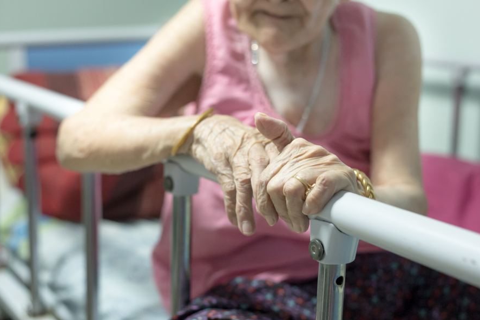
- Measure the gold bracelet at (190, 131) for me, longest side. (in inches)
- About 3.0 inches
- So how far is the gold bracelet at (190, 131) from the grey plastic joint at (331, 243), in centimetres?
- About 26.9 centimetres
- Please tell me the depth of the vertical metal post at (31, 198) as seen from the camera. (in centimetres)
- About 142.2 centimetres
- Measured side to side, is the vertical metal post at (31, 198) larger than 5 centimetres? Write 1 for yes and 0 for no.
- 0
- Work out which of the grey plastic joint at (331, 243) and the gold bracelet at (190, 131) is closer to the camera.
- The grey plastic joint
